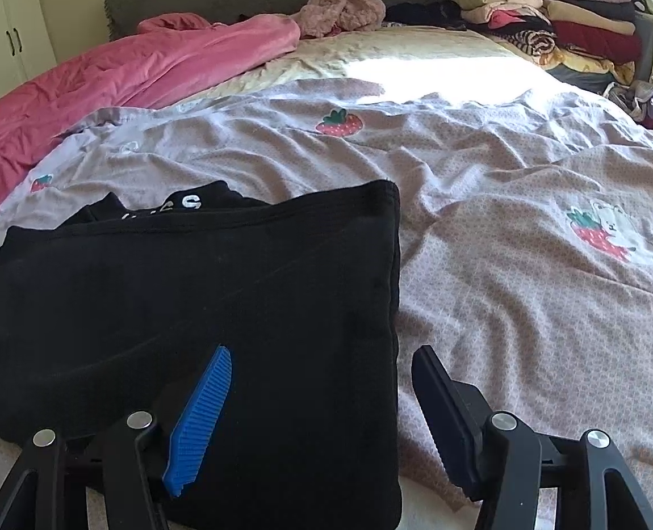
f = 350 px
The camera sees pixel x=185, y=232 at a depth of 258 mm.
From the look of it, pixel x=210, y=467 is 123 mm from the camera.
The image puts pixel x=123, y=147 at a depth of 440 mm.
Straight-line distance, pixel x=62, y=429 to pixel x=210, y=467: 90 mm.
